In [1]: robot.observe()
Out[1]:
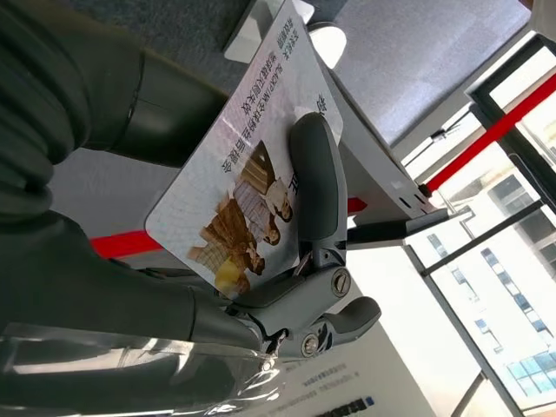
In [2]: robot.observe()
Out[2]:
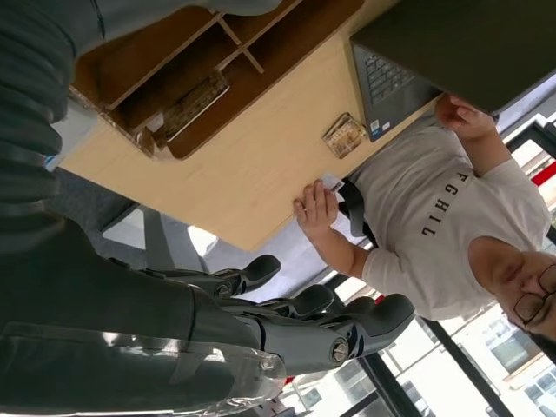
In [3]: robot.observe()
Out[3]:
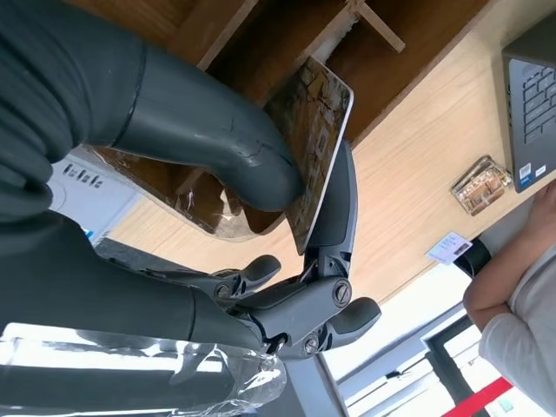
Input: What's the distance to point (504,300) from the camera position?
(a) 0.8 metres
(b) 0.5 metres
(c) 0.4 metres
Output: a
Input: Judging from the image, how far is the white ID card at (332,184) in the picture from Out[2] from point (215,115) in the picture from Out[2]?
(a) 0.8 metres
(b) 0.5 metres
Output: b
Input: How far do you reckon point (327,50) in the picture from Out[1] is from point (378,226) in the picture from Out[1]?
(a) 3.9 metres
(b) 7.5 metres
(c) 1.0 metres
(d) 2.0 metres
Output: c
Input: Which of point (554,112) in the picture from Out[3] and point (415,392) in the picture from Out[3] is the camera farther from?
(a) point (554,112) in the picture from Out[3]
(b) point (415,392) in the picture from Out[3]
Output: b
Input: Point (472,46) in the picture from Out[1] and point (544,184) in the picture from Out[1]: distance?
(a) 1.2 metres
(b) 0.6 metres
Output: a
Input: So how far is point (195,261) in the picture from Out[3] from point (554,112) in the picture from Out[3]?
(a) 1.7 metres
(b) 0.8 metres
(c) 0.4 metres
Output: c
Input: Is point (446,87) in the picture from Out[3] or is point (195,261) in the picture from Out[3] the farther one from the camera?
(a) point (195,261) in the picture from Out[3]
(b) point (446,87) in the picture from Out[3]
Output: a
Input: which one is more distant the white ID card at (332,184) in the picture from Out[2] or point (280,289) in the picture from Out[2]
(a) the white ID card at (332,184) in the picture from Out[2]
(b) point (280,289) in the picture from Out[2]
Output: b
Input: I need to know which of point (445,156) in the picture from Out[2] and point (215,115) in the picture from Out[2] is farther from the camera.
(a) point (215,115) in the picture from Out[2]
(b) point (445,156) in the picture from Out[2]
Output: b
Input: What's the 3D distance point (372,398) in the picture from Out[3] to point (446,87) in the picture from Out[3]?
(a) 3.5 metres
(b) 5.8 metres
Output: a
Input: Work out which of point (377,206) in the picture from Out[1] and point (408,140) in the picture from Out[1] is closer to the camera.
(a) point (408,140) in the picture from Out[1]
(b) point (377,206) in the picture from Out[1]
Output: b
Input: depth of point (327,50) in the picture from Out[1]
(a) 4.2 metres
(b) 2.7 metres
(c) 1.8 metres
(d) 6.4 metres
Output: c
